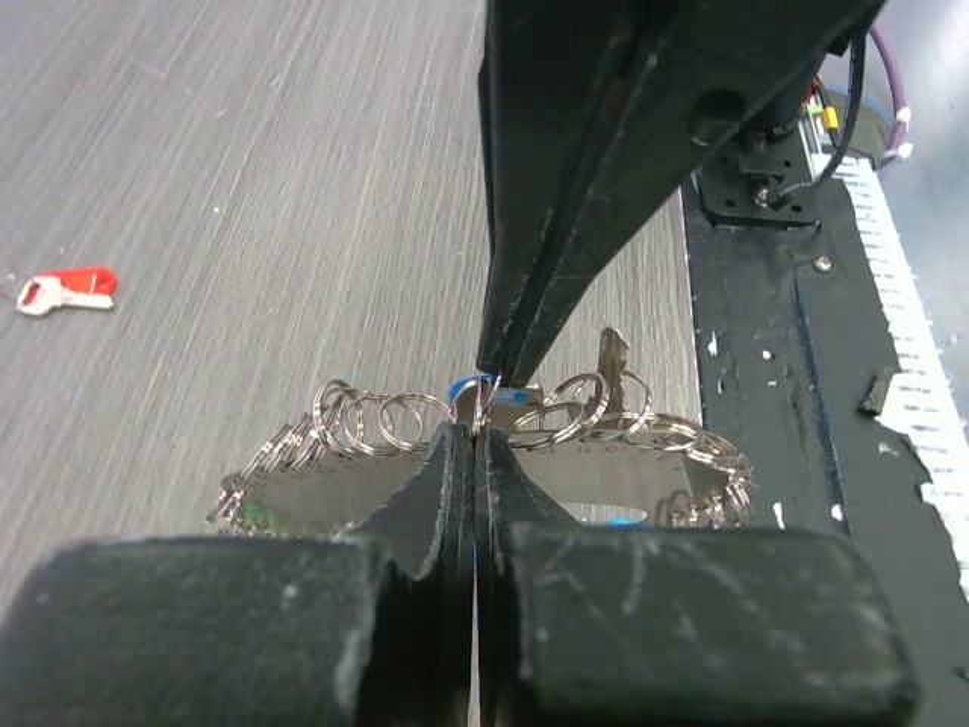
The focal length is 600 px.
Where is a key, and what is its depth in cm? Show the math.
Pixel: (68, 290)
Edge pixels: (19, 295), (117, 286)
Size in the image = √((117 − 19)² + (295 − 286)²) = 98 px
Physical size ≈ 5.3 cm
Depth = focal length × physical size ÷ size in the image = 600 × 5.3 ÷ 98 = 32.4 cm
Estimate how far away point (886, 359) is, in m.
0.310
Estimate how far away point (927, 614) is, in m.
0.247
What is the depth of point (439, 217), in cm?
36.4
